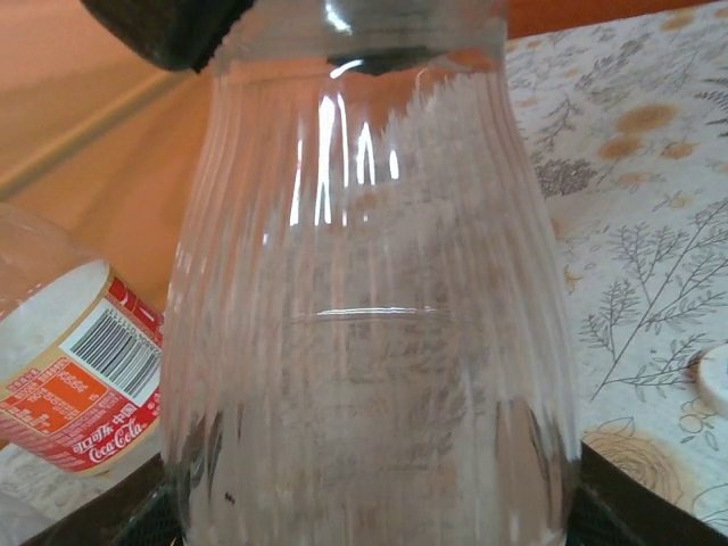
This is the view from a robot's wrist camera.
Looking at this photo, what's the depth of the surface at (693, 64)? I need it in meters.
About 0.370 m
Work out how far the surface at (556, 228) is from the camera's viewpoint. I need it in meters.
About 0.304 m
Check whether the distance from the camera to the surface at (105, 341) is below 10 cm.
No
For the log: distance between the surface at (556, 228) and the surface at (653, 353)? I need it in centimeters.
About 11.6 cm
